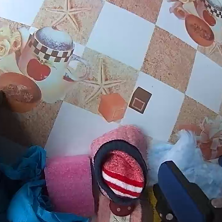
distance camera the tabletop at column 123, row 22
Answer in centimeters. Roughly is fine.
~20 cm
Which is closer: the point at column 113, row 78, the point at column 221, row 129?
the point at column 113, row 78
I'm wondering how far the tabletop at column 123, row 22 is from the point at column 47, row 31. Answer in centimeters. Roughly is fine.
~9 cm
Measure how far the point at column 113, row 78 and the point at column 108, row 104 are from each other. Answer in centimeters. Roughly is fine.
~3 cm
